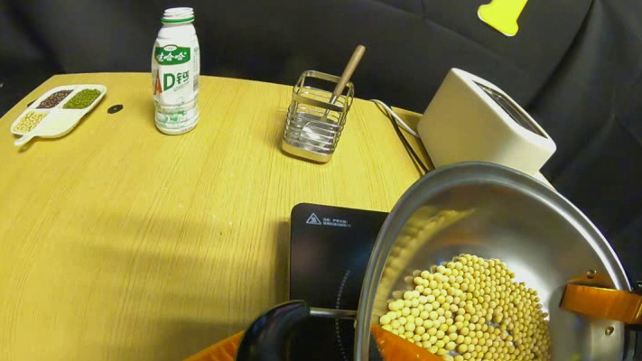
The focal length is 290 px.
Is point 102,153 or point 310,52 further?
point 310,52

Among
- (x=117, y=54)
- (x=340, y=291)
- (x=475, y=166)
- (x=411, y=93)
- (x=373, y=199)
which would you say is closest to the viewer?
(x=475, y=166)

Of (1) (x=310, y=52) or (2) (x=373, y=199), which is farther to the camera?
(1) (x=310, y=52)

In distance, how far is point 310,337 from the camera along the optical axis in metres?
0.143

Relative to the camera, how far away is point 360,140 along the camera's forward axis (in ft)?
1.583

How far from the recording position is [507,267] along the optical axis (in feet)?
0.668

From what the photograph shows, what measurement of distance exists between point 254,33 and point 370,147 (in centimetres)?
40.9

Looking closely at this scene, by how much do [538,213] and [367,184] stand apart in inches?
9.34

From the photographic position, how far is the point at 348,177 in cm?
39.8

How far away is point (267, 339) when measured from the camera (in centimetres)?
9.5

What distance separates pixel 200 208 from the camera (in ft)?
0.967

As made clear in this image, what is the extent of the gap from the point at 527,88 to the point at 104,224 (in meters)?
1.172

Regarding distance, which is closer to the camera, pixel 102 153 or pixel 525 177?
pixel 525 177

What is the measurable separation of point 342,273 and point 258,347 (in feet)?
0.430

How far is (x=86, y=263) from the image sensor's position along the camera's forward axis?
202 mm

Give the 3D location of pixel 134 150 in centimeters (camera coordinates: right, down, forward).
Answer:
(-25.4, -5.2, 33.7)

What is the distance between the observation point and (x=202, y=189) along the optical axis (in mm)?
317

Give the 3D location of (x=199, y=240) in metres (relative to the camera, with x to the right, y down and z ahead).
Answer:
(-0.121, 0.066, 0.264)

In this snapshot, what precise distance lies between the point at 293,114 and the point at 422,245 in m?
0.256

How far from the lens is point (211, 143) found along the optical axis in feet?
1.260

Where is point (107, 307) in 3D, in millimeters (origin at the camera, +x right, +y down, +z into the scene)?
(-186, 121, 177)

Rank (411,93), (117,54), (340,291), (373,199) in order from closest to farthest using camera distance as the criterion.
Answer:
(340,291) < (373,199) < (117,54) < (411,93)

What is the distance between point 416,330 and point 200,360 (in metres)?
0.127
